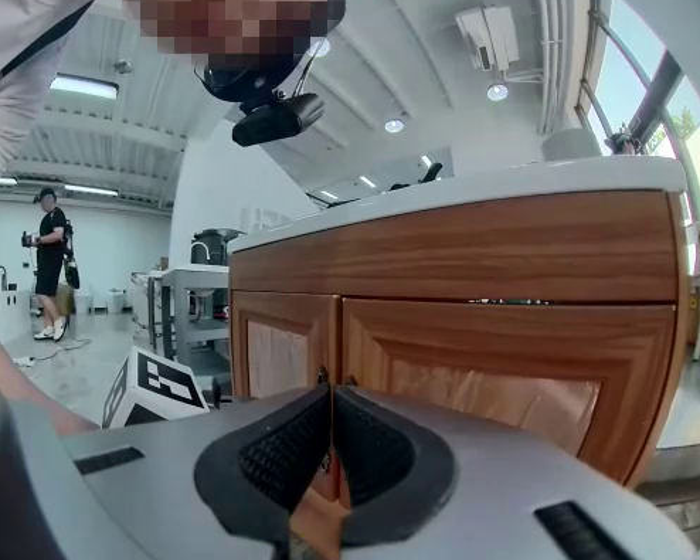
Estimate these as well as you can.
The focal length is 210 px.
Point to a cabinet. (x=498, y=338)
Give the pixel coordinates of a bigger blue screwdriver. Not visible
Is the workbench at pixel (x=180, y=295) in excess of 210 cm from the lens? No
